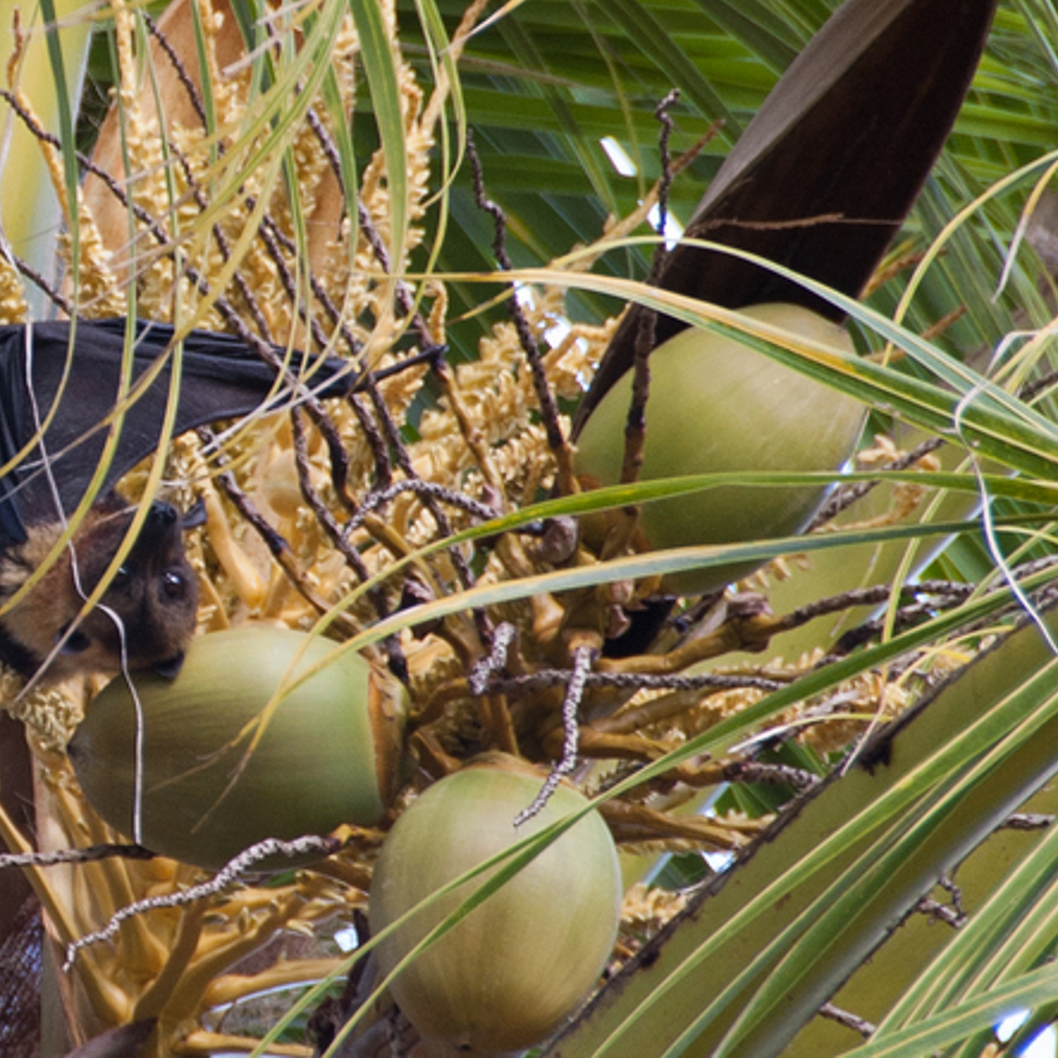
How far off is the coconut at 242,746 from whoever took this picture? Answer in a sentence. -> The depth is 112.7cm.
